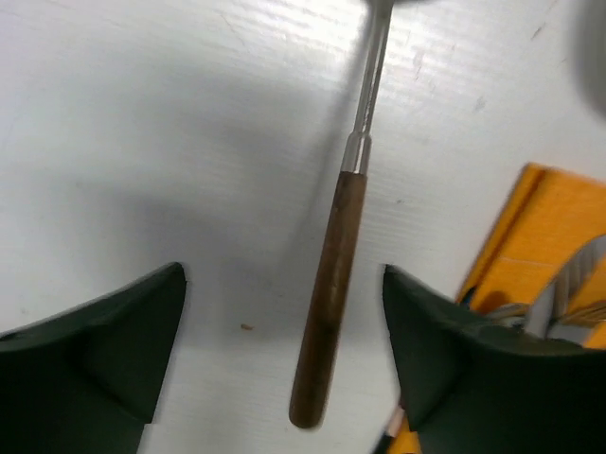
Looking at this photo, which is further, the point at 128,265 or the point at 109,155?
the point at 128,265

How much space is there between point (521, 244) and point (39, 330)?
0.612 ft

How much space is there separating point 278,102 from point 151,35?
5.5cm

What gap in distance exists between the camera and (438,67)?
0.150 meters

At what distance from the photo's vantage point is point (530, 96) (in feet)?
0.505

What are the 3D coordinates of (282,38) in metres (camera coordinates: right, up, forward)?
(-0.005, 0.075, 0.145)

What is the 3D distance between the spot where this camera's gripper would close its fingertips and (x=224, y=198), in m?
0.046

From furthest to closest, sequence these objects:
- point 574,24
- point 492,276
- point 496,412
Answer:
point 492,276, point 574,24, point 496,412

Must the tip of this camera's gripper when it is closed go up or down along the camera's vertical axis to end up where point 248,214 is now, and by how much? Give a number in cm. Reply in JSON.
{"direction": "up", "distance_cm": 2.4}

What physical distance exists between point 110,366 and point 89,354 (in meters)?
0.011

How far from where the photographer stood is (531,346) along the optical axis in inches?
2.64

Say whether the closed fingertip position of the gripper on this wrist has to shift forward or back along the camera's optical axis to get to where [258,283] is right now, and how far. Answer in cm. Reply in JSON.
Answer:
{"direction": "forward", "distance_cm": 3.6}

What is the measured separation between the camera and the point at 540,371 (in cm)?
5.1

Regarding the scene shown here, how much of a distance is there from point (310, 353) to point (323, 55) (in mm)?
115

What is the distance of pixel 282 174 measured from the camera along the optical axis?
0.165 metres

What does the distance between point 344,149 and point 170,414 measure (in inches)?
7.16

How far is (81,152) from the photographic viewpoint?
0.160 metres

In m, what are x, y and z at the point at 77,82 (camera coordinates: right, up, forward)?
(-0.089, 0.060, 0.149)

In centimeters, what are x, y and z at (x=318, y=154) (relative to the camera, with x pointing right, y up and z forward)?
(1.0, 3.3, 16.2)

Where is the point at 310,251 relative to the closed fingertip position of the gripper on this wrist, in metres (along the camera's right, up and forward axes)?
(0.012, 0.007, 0.030)

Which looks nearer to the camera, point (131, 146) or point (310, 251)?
point (131, 146)

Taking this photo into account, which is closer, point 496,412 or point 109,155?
point 496,412

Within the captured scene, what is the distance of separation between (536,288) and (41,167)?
0.791 ft

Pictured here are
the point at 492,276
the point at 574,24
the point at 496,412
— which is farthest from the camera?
the point at 492,276

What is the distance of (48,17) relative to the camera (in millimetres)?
140

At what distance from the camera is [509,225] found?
0.561 feet

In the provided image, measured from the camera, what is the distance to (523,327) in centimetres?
17.3
